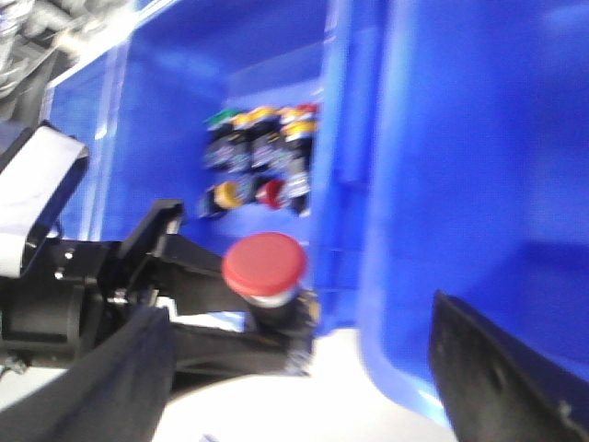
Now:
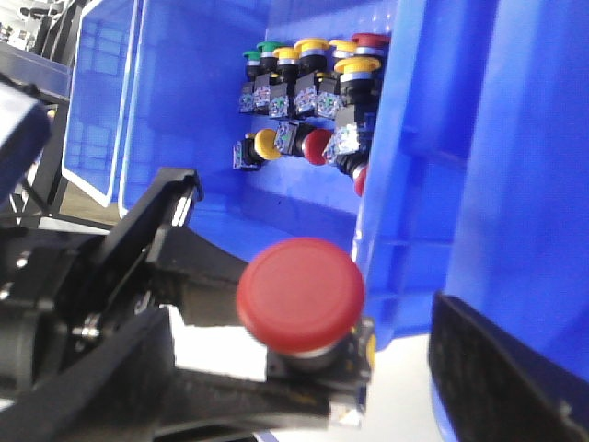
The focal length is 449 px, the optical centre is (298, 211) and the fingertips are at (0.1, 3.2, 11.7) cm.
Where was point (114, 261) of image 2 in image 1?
[129, 259]
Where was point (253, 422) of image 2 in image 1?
[235, 361]
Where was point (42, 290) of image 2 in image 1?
[87, 270]
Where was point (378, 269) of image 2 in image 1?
[322, 268]
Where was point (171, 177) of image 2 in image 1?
[164, 205]
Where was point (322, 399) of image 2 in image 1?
[282, 343]
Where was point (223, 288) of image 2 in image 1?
[209, 275]
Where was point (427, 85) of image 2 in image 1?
[348, 138]
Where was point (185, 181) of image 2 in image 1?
[175, 208]
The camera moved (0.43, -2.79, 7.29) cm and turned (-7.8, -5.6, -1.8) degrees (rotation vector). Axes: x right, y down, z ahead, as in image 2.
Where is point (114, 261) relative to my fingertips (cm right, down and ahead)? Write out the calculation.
Match in image 1: (129, 259)
Lens distortion: small
With the camera's turn undone = (129, 259) rotated by (7.8, 5.6, 1.8) degrees = (178, 193)
Shift in y = 193 - 261 = -68 px
Pixels from centre = 193 - 211 = -18 px
Depth = (focal length × move down - pixels from centre × move ahead) / shift = (449 × (-2.79) - (-18) × 7.29) / (-68) = (-1252.71 - (-131.22)) / (-68) = -1121.49 / (-68) = 16.5 cm
Right of the camera = (x - centre x) × depth / focal length = (114 - 298) × 16.5 / 449 = -6.8 cm
Down from the camera = (y - centre y) × depth / focal length = (261 - 211) × 16.5 / 449 = 1.8 cm
Offset = (right, down, depth) - fingertips = (-6.8, 1.8, 16.5) - (0.1, 3.2, 11.7) = (-6.9, -1.4, 4.8) cm
Is that point where the fingertips would close? no
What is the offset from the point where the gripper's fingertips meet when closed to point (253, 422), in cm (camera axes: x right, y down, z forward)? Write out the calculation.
Match in image 1: (235, 361)
Lens distortion: small
With the camera's turn undone = (235, 361) rotated by (7.8, 5.6, 1.8) degrees = (277, 293)
Shift in y = 293 - 422 = -129 px
Pixels from centre = 293 - 211 = 82 px
Depth = (focal length × move down - pixels from centre × move ahead) / shift = (449 × (-2.79) - 82 × 7.29) / (-129) = (-1252.71 - 597.78) / (-129) = -1850.49 / (-129) = 14.3 cm
Right of the camera = (x - centre x) × depth / focal length = (253 - 298) × 14.3 / 449 = -1.4 cm
Down from the camera = (y - centre y) × depth / focal length = (422 - 211) × 14.3 / 449 = 6.7 cm
Offset = (right, down, depth) - fingertips = (-1.4, 6.7, 14.3) - (0.1, 3.2, 11.7) = (-1.5, 3.5, 2.6) cm
Is that point where the fingertips would close? no
